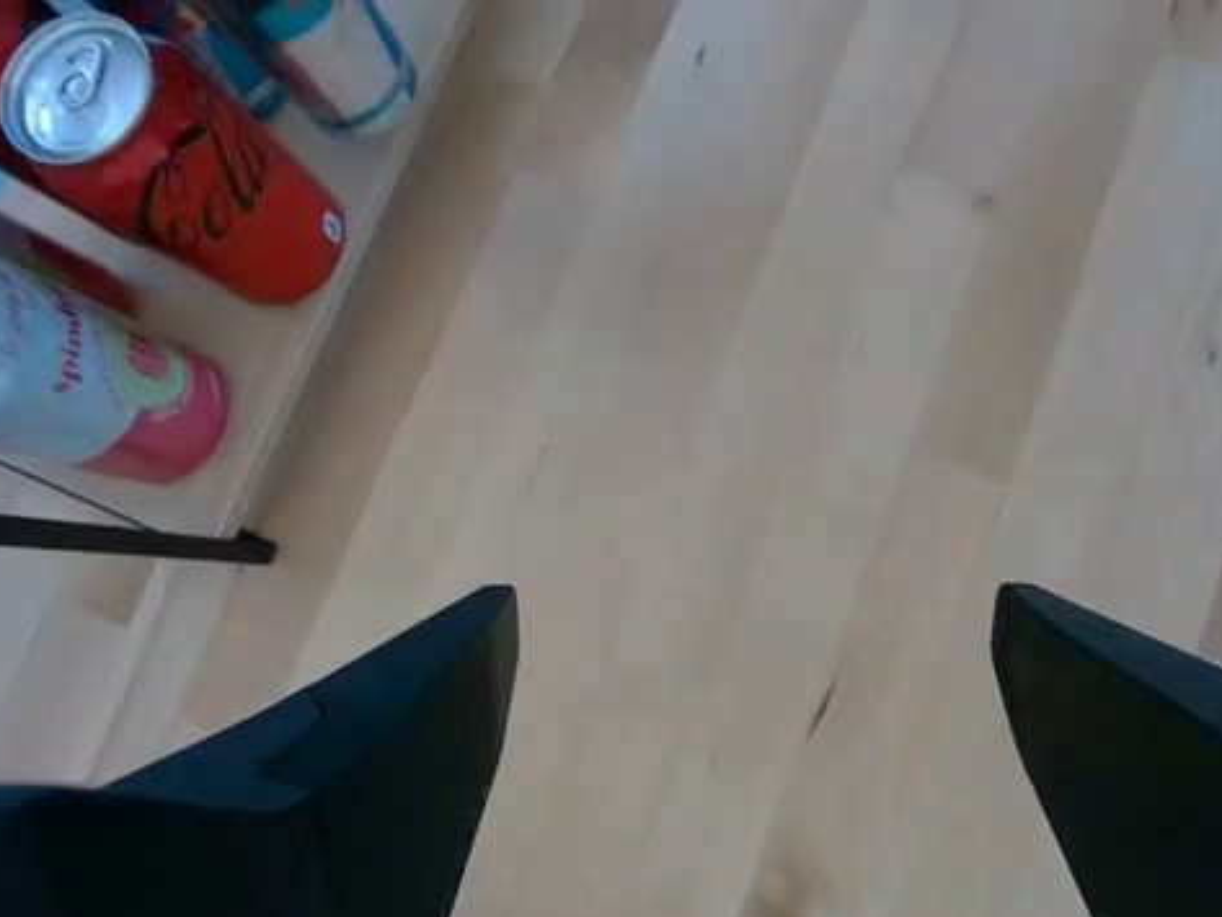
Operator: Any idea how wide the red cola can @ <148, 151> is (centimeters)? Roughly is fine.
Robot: 6
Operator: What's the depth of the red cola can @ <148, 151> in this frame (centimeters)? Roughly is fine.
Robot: 27
